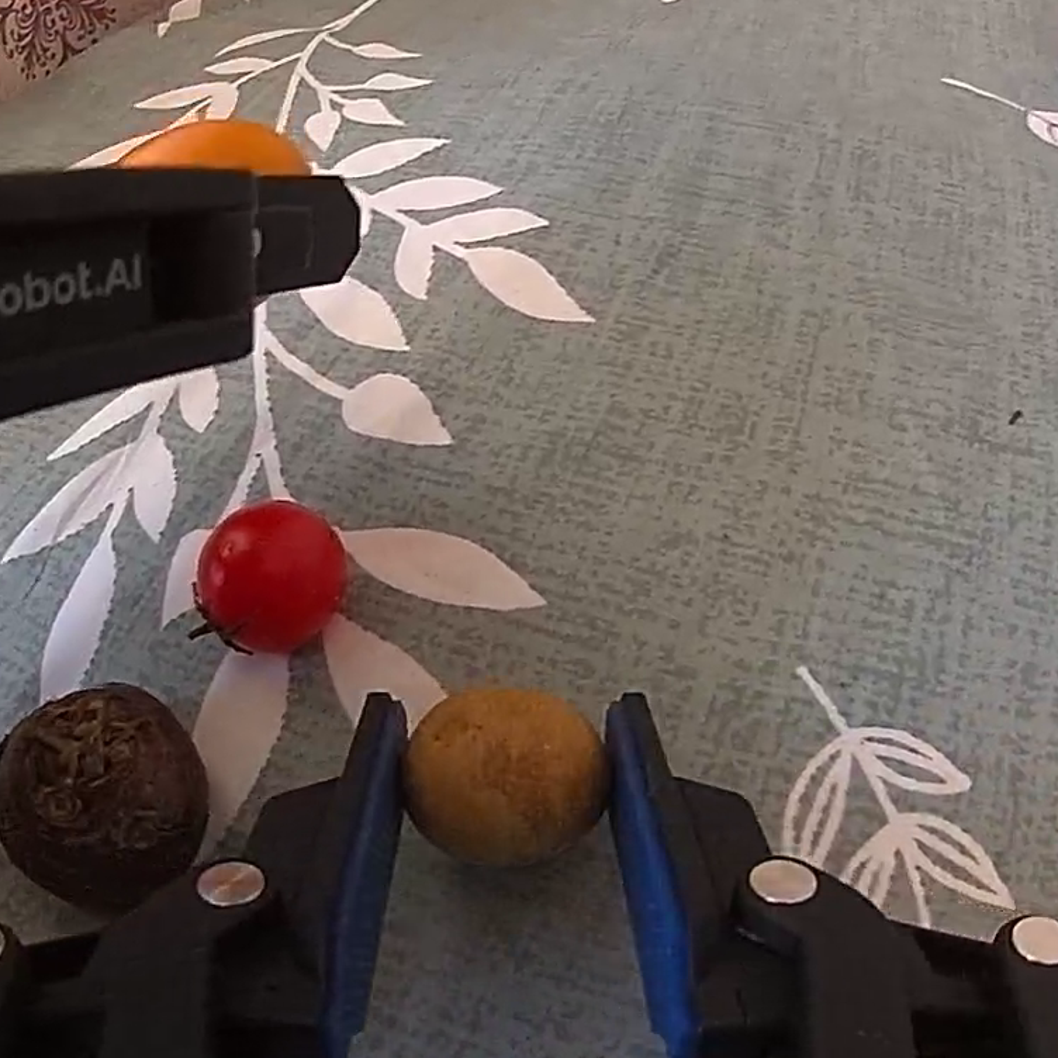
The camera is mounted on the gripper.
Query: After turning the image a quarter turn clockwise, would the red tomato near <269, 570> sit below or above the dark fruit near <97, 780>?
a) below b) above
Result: a) below
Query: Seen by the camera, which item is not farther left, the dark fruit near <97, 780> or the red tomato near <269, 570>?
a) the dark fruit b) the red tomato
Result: b) the red tomato
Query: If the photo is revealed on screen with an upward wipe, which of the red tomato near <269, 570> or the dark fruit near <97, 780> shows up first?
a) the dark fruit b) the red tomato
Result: a) the dark fruit
